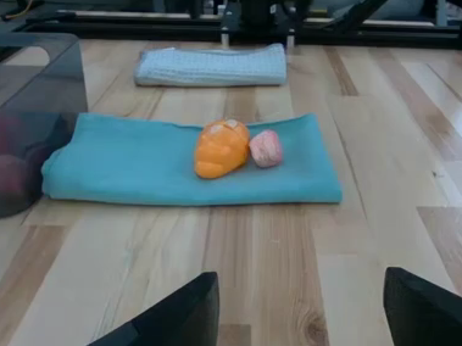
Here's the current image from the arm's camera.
(1) A crop window starts centred on the image; to move it farther from the teal cloth seen at (x=126, y=161), should it slide right or left?
Solution: Right.
(2) To find the teal cloth seen at (x=126, y=161) in a copy of this photo rotated 180 degrees, should you look on the left or right?
Solution: Right.
